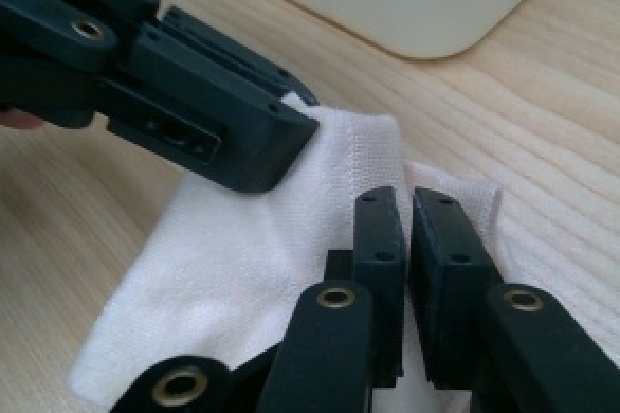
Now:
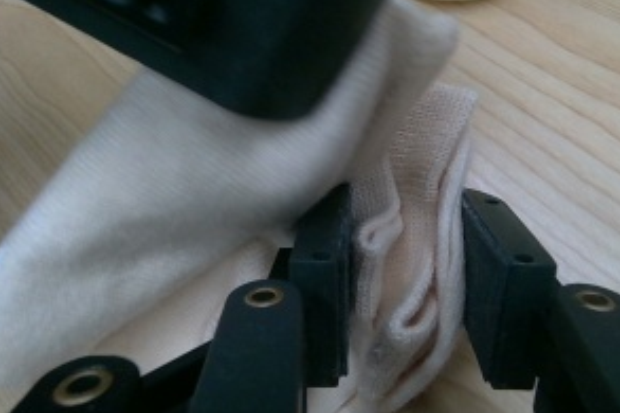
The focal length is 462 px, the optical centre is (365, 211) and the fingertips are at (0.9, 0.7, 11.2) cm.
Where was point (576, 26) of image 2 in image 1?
[535, 79]
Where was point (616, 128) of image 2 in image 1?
[570, 169]
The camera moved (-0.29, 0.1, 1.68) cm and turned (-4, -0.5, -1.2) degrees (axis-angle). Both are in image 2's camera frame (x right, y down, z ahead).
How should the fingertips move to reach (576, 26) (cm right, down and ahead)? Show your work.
Match in image 1: (535, 79)
Lens distortion: small
Without the rotation = (535, 79) rotated by (4, 0.5, 1.2) degrees = (547, 47)
Parallax in x = 547 - 576 = -29 px
Pixels from centre = 547 - 365 = 182 px
Depth = (focal length * move right - pixels from centre * move ahead) / parallax = (462 * (-0.29) - 182 * 1.68) / (-29) = (-133.98 - 305.76) / (-29) = -439.74 / (-29) = 15.2 cm
Right of the camera = (x - centre x) * depth / focal length = (576 - 365) * 15.2 / 462 = 6.9 cm
Down from the camera = (y - centre y) * depth / focal length = (26 - 211) * 15.2 / 462 = -6.1 cm
From the fingertips = (right, down, depth) - fingertips = (6.9, -6.1, 15.2) - (0.9, 0.7, 11.2) = (6.0, -6.8, 4.0) cm
Between the fingers? no
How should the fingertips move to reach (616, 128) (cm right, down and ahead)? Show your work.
Match in image 1: (570, 169)
Lens distortion: small
Without the rotation = (570, 169) rotated by (4, 0.5, 1.2) degrees = (578, 140)
Parallax in x = 578 - 616 = -38 px
Pixels from centre = 578 - 365 = 213 px
Depth = (focal length * move right - pixels from centre * move ahead) / parallax = (462 * (-0.29) - 213 * 1.68) / (-38) = (-133.98 - 357.84) / (-38) = -491.82 / (-38) = 12.9 cm
Right of the camera = (x - centre x) * depth / focal length = (616 - 365) * 12.9 / 462 = 7.0 cm
Down from the camera = (y - centre y) * depth / focal length = (128 - 211) * 12.9 / 462 = -2.3 cm
From the fingertips = (right, down, depth) - fingertips = (7.0, -2.3, 12.9) - (0.9, 0.7, 11.2) = (6.1, -3.0, 1.7) cm
Between the fingers? no
